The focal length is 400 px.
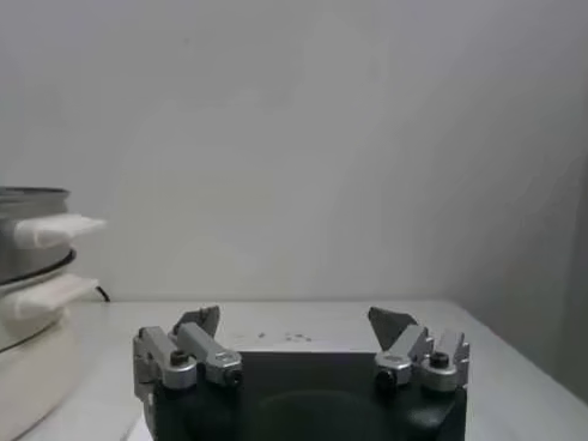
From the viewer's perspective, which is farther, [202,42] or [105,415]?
[202,42]

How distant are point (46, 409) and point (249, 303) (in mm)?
335

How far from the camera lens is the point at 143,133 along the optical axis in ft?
2.050

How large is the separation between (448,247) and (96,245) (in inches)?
23.55

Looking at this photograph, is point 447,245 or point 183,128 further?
point 447,245

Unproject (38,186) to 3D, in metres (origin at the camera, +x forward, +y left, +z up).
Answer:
(0.624, 0.414, 0.055)

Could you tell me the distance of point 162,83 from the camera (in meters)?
0.613

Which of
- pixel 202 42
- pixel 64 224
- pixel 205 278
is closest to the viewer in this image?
pixel 64 224

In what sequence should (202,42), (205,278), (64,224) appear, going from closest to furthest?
(64,224) → (202,42) → (205,278)

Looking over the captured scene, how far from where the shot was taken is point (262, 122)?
0.636 m

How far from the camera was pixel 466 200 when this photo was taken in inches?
26.78

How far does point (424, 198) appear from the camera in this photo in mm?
675

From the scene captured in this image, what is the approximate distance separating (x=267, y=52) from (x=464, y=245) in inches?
18.04

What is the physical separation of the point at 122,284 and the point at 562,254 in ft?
2.536

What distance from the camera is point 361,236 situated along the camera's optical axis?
67.9 centimetres

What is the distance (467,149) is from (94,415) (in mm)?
636

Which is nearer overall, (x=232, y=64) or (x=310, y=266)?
(x=232, y=64)

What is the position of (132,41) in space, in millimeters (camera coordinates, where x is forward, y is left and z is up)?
(597, 248, 273)

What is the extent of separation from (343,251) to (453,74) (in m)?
0.332

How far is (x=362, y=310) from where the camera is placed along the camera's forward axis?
0.640 metres

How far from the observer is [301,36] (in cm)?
61.4

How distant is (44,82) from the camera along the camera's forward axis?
0.597m

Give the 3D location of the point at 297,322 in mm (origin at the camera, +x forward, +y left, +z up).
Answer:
(577, -5, -149)
